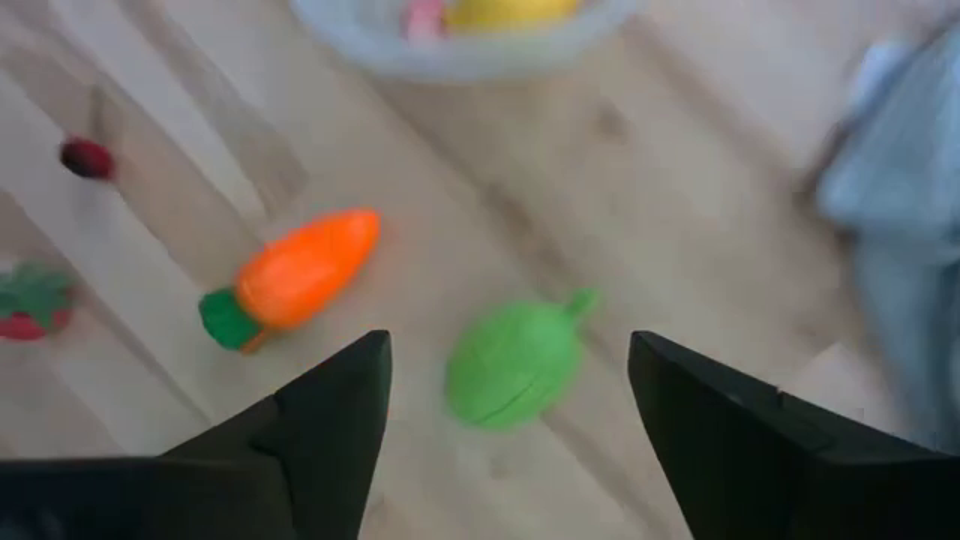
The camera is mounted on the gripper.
- How far should the jaws open to grab the small green toy melon near [515, 360]? (in cm) Tell me briefly.
- I'd say 6.2 cm.
- How far is the yellow toy lemon near [495, 21] located from the small green toy melon near [515, 360]? (in cm) Tell me briefly.
- My estimate is 14.2 cm.
